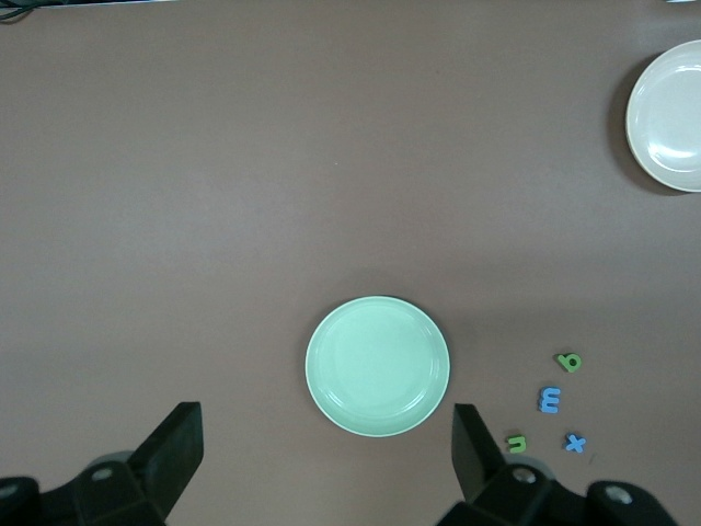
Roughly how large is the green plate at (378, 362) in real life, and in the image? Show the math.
Physical size: about 20.3 cm
Edge pixels: (306, 366), (448, 366)
Size in pixels = 448 - 306 = 142 px
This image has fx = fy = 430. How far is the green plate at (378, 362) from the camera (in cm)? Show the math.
Depth = focal length * physical size / size in pixels = 430 * 20.3 / 142 = 61.5 cm
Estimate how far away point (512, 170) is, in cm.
59.7
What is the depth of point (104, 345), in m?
0.618
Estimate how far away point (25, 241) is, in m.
0.609
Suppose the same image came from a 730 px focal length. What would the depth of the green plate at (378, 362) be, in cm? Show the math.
Depth = focal length * physical size / size in pixels = 730 * 20.3 / 142 = 104.4 cm
